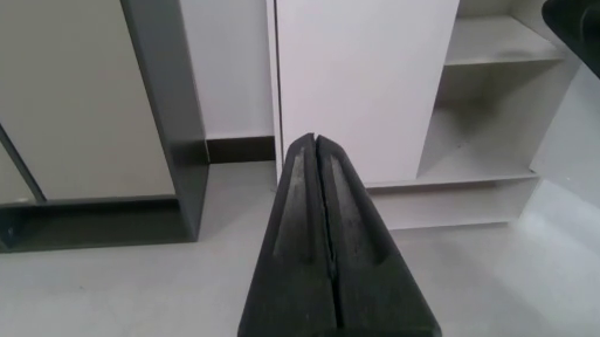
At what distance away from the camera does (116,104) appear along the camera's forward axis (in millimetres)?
428

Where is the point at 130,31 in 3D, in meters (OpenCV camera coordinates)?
(-0.172, -0.139, 0.377)

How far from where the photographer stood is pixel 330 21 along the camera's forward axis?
1.264ft

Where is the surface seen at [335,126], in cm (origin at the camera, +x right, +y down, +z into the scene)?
(4.3, -5.1, 47.1)

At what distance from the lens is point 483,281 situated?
55.5 cm

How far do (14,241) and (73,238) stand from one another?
0.09 m

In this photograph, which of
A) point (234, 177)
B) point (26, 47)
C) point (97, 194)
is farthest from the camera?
point (234, 177)

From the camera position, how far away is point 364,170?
52.2 centimetres

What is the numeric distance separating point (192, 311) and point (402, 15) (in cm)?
44.9

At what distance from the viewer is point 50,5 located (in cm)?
35.2

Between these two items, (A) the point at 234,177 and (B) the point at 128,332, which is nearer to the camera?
(B) the point at 128,332

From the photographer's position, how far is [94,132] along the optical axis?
0.45 metres

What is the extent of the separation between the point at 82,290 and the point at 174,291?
5.40 inches

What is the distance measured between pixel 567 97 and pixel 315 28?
33.4cm

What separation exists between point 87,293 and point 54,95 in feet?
0.95

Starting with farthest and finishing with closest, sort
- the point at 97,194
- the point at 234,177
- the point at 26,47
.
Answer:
the point at 234,177
the point at 97,194
the point at 26,47

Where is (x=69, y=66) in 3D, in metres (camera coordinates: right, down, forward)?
(-0.245, -0.109, 0.393)

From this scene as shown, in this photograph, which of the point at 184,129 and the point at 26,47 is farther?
the point at 184,129

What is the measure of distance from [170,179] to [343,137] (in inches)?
9.31

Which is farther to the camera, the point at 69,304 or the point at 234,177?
the point at 234,177

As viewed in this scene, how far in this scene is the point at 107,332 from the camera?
49.2cm

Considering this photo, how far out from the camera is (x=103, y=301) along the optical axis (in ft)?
1.73

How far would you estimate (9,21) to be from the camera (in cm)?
35.8
